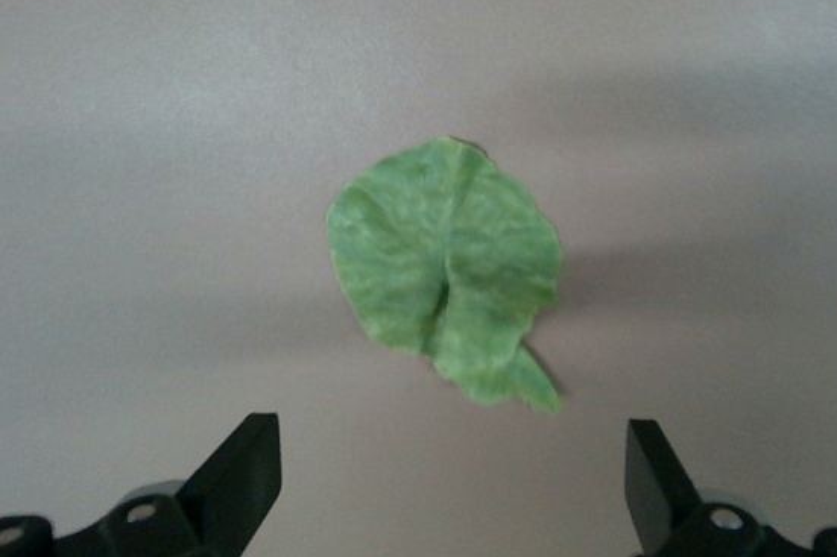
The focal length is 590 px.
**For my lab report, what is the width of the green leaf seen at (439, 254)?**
4.3 inches

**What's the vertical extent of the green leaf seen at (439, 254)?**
0.8 inches

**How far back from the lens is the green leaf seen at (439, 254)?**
11.2 inches

